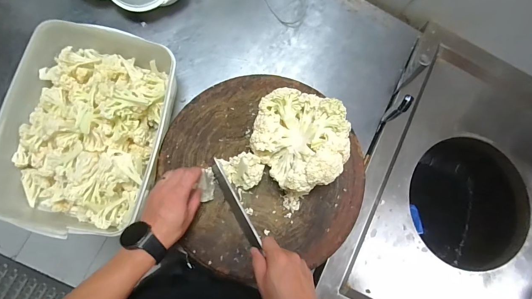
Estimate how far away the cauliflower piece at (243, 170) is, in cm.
54.5
